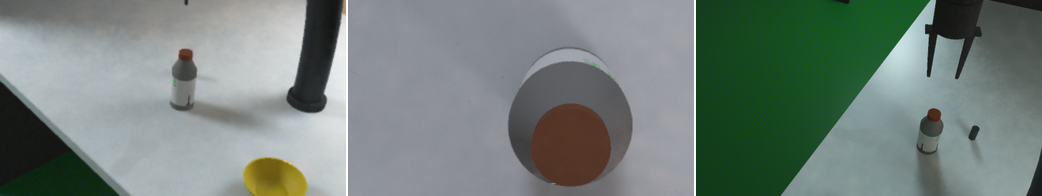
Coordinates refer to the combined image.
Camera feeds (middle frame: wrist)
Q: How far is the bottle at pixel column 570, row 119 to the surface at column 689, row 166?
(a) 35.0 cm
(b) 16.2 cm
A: b
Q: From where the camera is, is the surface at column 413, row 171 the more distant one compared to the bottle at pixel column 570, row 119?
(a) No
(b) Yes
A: b
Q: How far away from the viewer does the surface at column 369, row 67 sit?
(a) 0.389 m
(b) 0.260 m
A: a
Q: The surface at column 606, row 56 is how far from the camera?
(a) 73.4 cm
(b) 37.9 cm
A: b
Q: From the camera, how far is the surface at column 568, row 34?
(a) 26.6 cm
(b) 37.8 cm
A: b
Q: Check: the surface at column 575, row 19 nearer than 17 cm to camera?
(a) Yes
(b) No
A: b
